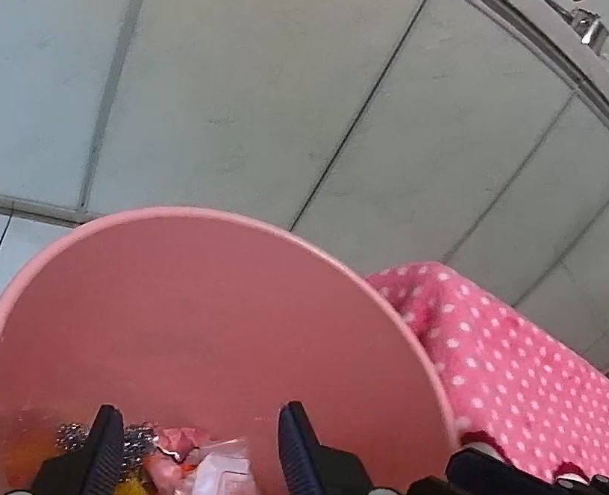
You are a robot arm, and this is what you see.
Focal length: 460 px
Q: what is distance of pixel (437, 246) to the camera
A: 102.0 centimeters
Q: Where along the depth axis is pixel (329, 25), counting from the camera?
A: 64.0 centimeters
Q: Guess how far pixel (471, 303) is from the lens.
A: 31.8 centimeters
